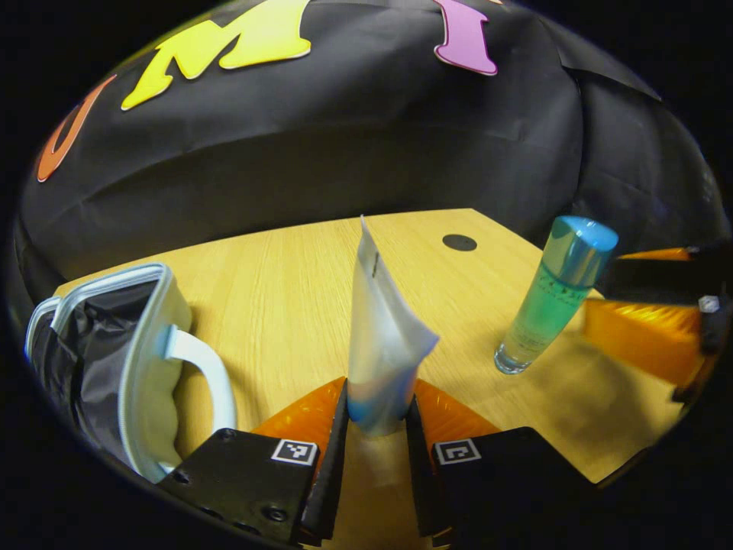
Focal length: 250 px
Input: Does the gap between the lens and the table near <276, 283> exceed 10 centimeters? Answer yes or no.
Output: yes
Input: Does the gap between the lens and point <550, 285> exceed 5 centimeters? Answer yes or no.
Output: yes
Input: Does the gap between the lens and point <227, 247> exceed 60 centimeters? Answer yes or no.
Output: no
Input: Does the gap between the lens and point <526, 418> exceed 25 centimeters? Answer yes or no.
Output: no
